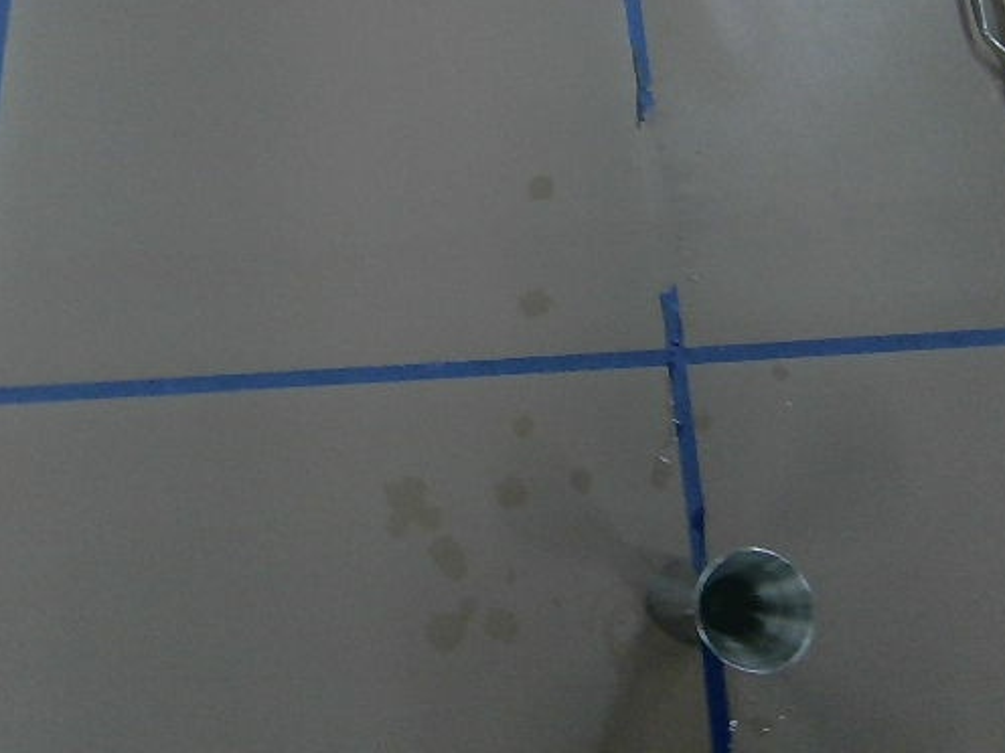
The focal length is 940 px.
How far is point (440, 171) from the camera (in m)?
0.56
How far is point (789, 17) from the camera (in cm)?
59.8
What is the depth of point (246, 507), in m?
0.51
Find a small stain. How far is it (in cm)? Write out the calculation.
Position in the image: (448, 555)
Endpoints: (435, 538), (465, 576)
Span in pixels = √((465 − 435)² + (576 − 538)²) = 48 px
True span ≈ 2.5 cm
Depth = focal length × true span / span in pixels = 940 × 2.5 / 48 = 49.0 cm
